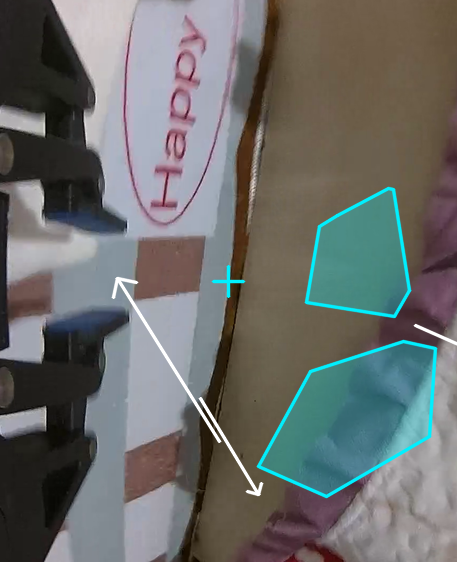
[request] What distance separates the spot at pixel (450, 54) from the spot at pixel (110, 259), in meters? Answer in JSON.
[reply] {"result_m": 0.280}
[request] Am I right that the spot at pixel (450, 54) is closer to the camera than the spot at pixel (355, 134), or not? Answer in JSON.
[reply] {"result": true}
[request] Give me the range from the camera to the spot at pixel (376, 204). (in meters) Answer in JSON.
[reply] {"result_m": 0.275}
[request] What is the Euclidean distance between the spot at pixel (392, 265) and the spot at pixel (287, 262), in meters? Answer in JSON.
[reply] {"result_m": 0.092}
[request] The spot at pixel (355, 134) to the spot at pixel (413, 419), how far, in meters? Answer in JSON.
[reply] {"result_m": 0.213}
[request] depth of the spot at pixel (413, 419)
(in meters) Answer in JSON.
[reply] {"result_m": 0.243}
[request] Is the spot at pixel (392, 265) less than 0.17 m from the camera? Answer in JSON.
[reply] {"result": false}
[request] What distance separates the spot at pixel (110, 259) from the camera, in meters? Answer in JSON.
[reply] {"result_m": 0.248}
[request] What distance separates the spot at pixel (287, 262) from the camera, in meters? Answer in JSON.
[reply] {"result_m": 0.332}
